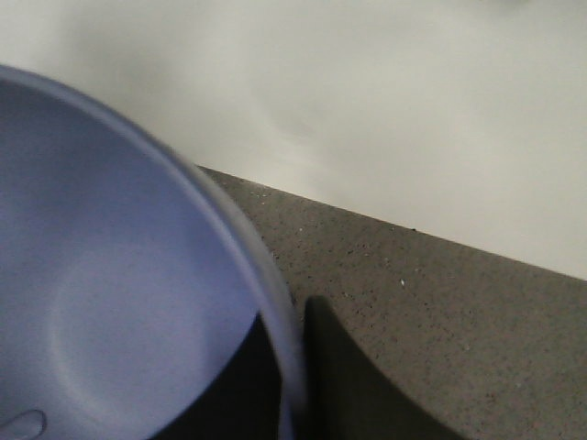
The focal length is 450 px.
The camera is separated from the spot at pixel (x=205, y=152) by 0.43 m.
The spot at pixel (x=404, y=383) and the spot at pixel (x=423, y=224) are 0.15 m apart.
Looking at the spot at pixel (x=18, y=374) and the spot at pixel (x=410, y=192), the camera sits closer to the spot at pixel (x=18, y=374).
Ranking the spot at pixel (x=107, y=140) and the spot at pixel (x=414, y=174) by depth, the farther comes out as the spot at pixel (x=414, y=174).
